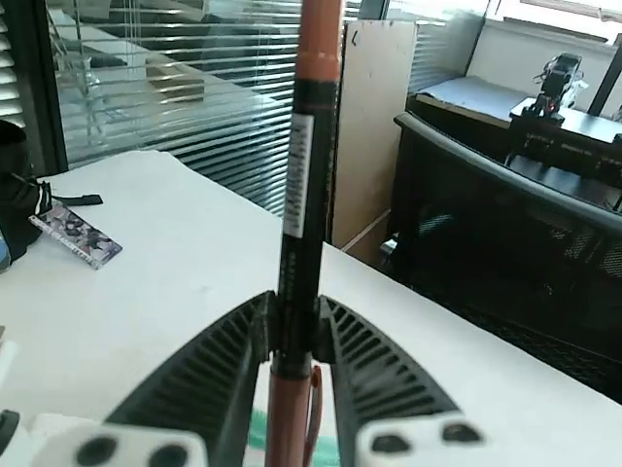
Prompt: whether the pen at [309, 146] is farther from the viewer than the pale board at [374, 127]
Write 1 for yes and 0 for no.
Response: 0

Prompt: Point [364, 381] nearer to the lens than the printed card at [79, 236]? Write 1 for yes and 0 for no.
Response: 1

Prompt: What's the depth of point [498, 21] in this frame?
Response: 182.3 cm

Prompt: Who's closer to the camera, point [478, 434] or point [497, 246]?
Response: point [478, 434]

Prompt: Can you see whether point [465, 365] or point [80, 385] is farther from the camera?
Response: point [465, 365]

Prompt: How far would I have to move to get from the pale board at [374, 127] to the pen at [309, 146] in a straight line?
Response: 127.9 cm

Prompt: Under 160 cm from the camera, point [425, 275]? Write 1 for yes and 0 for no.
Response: 1

